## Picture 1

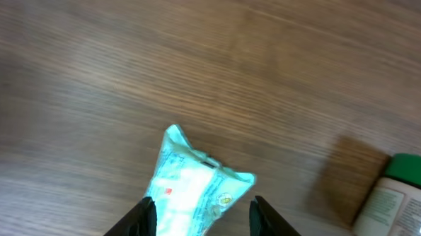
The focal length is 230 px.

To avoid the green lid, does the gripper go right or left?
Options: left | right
left

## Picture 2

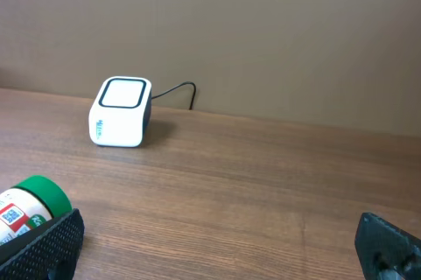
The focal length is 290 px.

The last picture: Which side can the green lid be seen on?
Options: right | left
left

